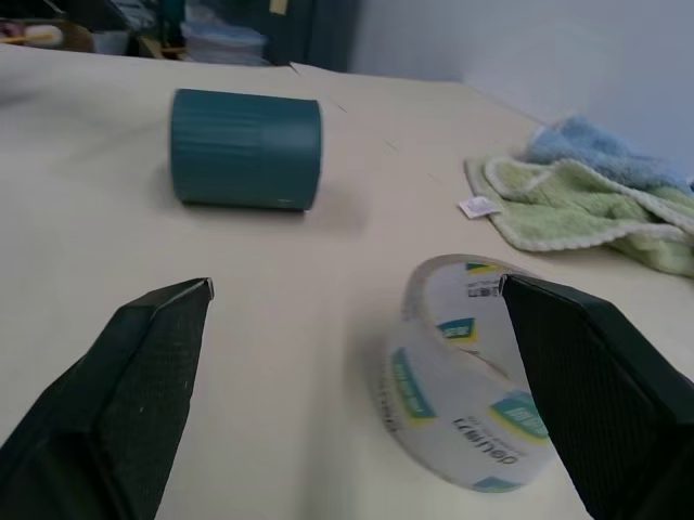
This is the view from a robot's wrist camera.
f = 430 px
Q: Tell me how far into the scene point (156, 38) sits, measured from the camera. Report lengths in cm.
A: about 102.7 centimetres
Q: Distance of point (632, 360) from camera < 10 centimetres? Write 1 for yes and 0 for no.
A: 1
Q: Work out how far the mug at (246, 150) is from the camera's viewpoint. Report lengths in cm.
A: about 26.8 centimetres
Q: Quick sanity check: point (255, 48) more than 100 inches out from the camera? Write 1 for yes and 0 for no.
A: 0
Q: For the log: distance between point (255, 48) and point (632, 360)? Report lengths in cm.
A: about 111.6 centimetres
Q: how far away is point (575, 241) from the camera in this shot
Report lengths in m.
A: about 0.327 metres
